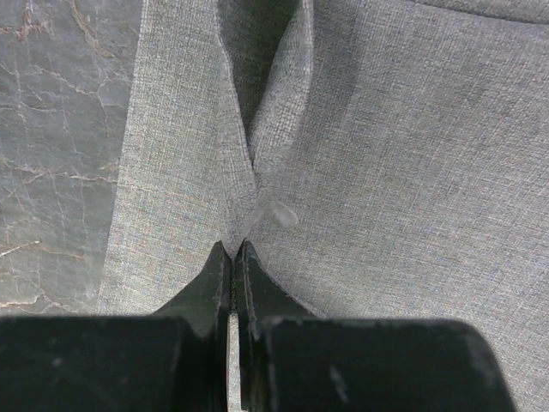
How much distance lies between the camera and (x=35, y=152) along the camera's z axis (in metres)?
0.173

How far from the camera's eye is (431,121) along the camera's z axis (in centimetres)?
15.0

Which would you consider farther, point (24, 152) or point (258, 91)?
point (24, 152)

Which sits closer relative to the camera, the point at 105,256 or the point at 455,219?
the point at 455,219

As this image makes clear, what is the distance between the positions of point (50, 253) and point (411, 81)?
199 mm

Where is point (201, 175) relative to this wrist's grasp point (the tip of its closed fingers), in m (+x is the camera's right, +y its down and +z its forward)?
(-0.018, -0.031, 0.020)

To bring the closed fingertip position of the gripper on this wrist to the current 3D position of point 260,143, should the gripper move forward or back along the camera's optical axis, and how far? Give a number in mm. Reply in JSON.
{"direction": "back", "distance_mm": 24}

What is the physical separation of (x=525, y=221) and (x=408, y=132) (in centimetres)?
6.2

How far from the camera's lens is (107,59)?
0.152 metres

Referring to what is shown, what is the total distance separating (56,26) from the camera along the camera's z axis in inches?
5.85

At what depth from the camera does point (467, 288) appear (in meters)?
0.177

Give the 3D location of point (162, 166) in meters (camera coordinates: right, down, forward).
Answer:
(-0.052, -0.019, 0.169)

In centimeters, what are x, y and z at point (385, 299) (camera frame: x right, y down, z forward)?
(5.3, 4.5, 18.3)

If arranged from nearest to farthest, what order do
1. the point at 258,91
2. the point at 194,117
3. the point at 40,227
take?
the point at 258,91 < the point at 194,117 < the point at 40,227

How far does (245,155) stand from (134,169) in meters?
0.075

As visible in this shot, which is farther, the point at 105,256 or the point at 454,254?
the point at 105,256

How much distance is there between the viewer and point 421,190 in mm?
161

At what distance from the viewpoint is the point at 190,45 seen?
5.79 inches

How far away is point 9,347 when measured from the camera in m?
0.030

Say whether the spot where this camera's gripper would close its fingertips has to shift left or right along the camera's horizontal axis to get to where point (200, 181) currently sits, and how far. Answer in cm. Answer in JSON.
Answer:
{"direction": "left", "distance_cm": 1.9}

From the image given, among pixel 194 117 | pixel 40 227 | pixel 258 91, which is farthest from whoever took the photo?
pixel 40 227

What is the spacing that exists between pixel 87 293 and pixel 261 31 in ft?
0.554

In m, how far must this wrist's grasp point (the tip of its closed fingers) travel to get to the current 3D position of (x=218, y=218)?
0.032

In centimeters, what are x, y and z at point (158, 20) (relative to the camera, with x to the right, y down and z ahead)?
(-4.7, -7.4, 14.4)

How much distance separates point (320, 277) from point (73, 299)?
0.144m

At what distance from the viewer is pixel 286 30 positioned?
129 mm

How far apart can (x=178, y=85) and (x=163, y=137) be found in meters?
0.024
